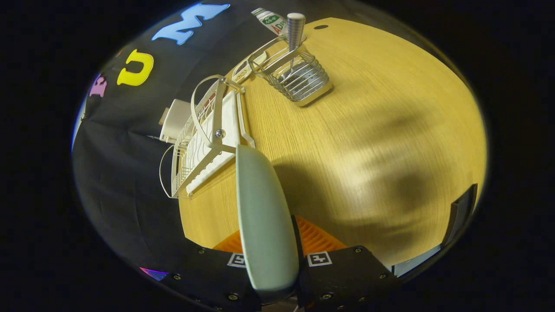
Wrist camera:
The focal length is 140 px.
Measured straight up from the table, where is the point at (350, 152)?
roughly 0.0 cm
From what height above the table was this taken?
roughly 15.2 cm
